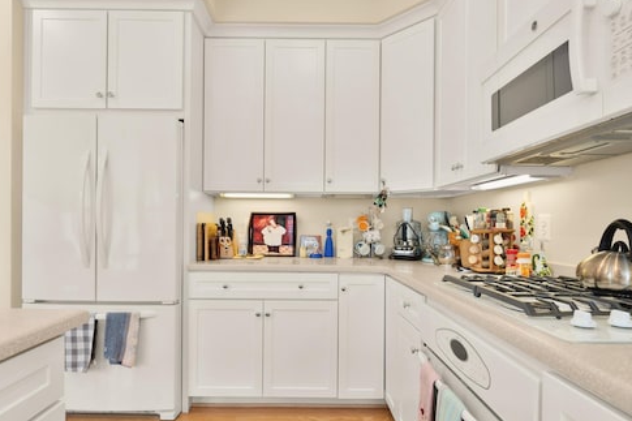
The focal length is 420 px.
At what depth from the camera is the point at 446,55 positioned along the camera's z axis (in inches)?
97.2

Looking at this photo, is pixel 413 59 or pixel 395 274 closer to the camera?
pixel 395 274

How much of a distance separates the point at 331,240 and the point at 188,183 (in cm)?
113

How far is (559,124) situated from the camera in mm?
1203

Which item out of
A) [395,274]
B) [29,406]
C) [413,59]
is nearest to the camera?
[29,406]

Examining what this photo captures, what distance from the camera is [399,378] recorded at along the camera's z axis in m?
2.13

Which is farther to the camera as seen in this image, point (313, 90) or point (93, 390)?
point (313, 90)

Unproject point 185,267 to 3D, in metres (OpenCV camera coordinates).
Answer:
(-0.79, 0.35, 2.50)

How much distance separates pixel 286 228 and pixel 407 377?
4.93 ft

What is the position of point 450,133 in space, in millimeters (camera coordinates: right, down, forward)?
(754, -428, 2381)

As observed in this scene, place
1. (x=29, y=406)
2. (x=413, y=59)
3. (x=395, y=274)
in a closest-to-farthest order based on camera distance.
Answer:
1. (x=29, y=406)
2. (x=395, y=274)
3. (x=413, y=59)

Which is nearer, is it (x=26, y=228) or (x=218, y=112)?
(x=26, y=228)

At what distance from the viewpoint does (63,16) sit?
8.30 ft

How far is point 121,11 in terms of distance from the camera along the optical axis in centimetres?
254

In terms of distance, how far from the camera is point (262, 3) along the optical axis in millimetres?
2873

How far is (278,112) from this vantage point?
9.46 feet

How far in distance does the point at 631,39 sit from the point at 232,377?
2.39 metres

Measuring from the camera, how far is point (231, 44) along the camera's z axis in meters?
2.89

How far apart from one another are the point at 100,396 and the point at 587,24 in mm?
2799

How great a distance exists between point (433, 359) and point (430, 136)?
152 centimetres

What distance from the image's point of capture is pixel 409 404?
6.17 ft

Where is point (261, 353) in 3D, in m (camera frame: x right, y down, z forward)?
(-0.33, 0.88, 2.49)

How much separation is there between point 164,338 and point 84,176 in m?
1.04
